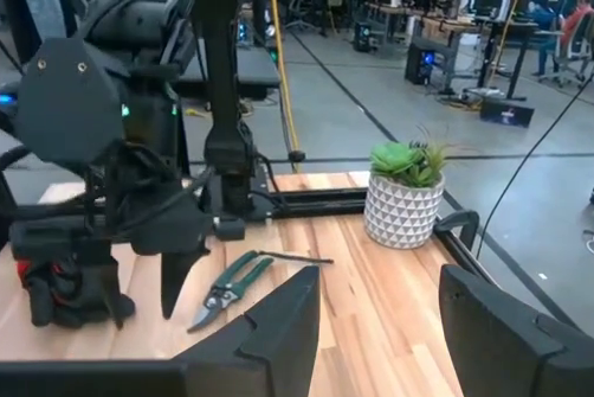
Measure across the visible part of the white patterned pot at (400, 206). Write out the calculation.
Actual span ≈ 12.6 cm
Edges: (364, 210), (435, 214)
Apparent span = √((435 − 364)² + (214 − 210)²) = 71 px
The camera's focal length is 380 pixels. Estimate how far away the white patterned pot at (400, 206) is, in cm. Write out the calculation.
Depth = focal length × actual span / apparent span = 380 × 12.6 / 71 = 67.4 cm
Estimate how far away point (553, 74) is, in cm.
580.1
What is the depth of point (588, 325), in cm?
176.2
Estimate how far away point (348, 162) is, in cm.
308.6
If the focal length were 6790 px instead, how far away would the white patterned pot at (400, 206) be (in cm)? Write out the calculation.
Depth = focal length × actual span / apparent span = 6790 × 12.6 / 71 = 1205.0 cm
